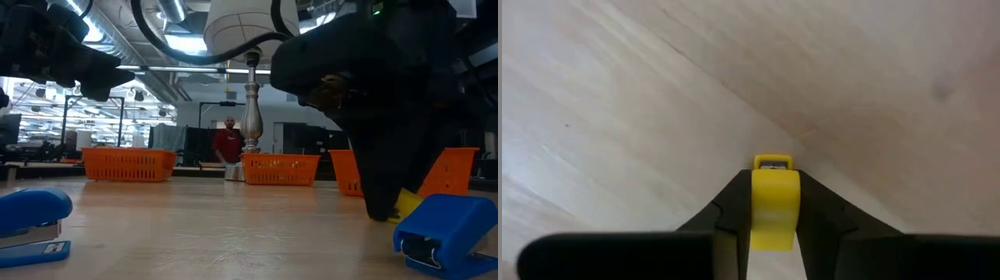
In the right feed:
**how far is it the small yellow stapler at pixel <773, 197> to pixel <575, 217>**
0.10 m or so.

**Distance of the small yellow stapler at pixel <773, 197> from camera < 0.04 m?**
No

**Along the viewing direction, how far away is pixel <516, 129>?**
I'd estimate 0.11 m.

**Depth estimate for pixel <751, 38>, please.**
0.09 m or so.

